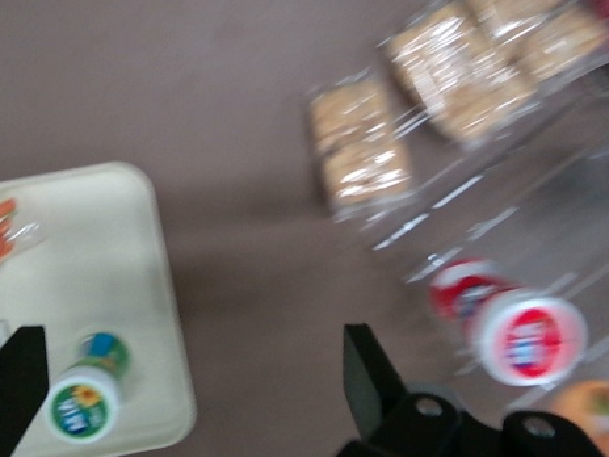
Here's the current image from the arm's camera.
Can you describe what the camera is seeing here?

A blurry view from above shows a brownish surface with a pale tray on the left and a clear plastic container on the right. Small bottle-like items with white ends and round labels sit in both, and clear-wrapped tan snacks that look like crackers or biscuits lie near the top right. Black gripper parts show along the bottom edge.

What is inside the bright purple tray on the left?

The tray is off-white, not purple; it holds a small green-and-white bottle-like item and a wrapped orange item.

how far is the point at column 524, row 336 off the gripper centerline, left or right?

Right by 18.1 centimeters.

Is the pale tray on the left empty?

No, there are items in it.

